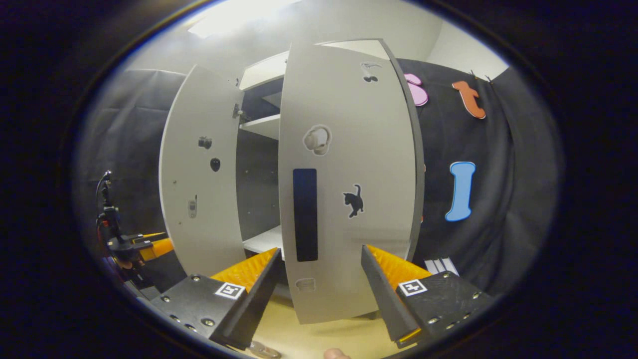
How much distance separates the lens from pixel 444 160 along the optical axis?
51.2 centimetres

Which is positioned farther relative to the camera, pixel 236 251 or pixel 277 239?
pixel 277 239

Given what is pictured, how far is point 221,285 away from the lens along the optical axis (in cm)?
6.3

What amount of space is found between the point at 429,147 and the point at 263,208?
2.371 ft

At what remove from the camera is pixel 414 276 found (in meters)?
0.07

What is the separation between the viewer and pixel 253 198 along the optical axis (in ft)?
1.63

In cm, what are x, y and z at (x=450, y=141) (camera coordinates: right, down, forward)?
(57.4, -20.3, 48.7)

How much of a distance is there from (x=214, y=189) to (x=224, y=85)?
1.142 ft

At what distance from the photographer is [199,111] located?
27.2 centimetres

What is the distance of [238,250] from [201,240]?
0.14 metres

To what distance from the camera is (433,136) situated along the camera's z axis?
1.698 feet

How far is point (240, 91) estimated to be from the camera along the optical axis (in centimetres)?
38.4

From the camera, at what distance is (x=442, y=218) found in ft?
1.76

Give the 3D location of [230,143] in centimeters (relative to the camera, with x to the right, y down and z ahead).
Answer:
(-24.9, -12.7, 38.8)

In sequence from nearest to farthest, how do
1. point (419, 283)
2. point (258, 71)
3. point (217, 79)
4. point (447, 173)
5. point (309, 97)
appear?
point (419, 283) → point (309, 97) → point (217, 79) → point (258, 71) → point (447, 173)

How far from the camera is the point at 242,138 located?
1.428 feet

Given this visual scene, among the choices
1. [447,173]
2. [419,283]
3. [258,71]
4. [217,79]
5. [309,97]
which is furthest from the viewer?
[447,173]

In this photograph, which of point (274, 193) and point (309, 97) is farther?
point (274, 193)

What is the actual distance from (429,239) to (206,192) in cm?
88.0

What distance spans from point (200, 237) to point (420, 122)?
0.89 metres

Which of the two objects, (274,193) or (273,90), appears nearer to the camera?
(273,90)

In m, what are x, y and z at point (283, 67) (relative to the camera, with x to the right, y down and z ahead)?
(-0.105, -0.403, 0.352)

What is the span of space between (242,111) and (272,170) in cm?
27.3
